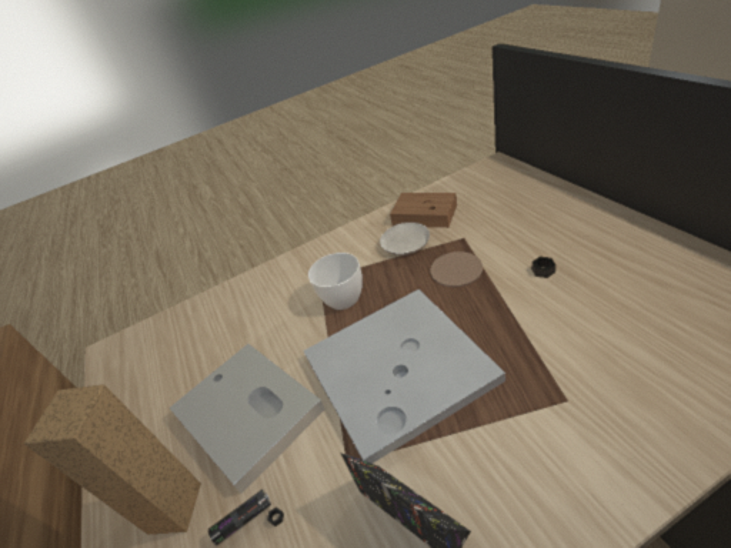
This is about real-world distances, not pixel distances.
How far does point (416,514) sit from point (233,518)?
About 22 cm
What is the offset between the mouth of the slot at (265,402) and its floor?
About 2 cm
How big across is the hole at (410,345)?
About 3 cm
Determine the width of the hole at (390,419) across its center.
About 4 cm
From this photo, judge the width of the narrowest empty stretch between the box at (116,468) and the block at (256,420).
About 3 cm
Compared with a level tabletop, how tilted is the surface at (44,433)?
About 1°
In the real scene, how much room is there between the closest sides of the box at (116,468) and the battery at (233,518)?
About 3 cm
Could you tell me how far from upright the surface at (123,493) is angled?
About 0°
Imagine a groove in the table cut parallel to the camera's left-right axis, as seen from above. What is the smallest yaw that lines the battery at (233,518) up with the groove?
About 34°
